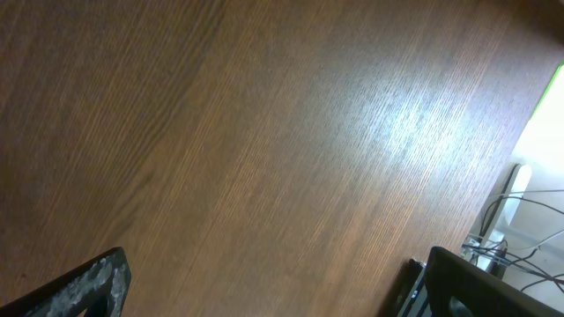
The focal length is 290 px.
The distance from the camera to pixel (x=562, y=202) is 1300 mm.
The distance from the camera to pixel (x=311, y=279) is 331 mm.
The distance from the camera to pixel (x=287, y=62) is 286 mm.
